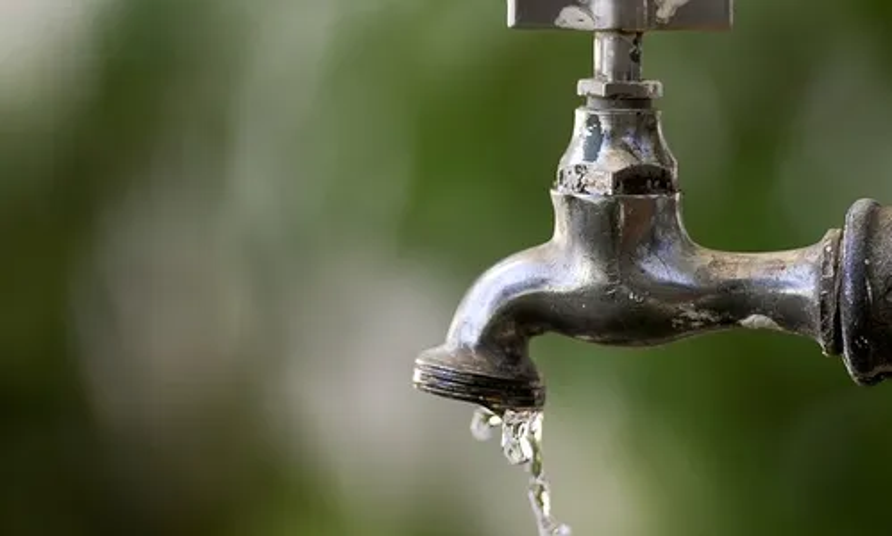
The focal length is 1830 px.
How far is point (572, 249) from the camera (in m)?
0.370
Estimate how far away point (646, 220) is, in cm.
36.4
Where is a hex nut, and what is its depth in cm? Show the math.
Location: (619, 88)
Edges: (576, 88), (662, 90)
Size in the image = √((662 − 576)² + (90 − 88)²) = 86 px
Physical size ≈ 1.7 cm
Distance from the camera = focal length × physical size / size in the image = 1830 × 1.7 / 86 = 36.2 cm
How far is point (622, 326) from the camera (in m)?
0.368
